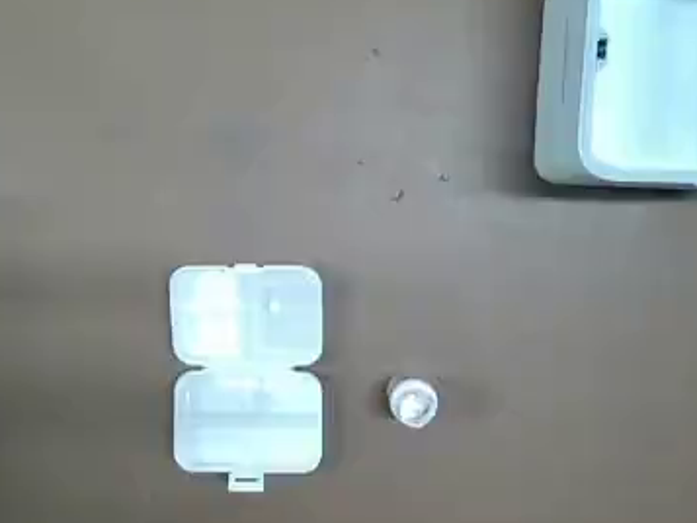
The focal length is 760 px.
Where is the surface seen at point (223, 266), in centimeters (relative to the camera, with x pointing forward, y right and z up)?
(56.1, -9.3, -0.4)

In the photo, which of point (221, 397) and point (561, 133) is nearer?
point (561, 133)

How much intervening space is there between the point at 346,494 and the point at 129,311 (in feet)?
0.717

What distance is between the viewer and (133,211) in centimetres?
55.8

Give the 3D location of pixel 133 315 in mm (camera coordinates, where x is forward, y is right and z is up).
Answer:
(562, -162, -41)

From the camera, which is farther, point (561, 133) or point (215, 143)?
point (215, 143)

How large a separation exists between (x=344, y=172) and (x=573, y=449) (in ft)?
0.901

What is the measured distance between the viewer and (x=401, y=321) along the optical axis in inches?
22.43

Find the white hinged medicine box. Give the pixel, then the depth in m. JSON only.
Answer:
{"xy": [246, 373], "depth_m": 0.553}

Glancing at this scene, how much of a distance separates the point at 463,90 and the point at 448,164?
53 mm

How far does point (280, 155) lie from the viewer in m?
0.560

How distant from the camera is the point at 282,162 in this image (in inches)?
22.05

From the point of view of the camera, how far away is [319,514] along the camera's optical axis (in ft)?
1.888

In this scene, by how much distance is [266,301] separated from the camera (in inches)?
21.39

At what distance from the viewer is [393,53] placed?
1.833 ft

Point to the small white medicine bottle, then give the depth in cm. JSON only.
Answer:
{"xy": [414, 406], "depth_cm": 52.6}

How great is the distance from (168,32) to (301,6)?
0.096 m

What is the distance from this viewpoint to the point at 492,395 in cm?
57.5
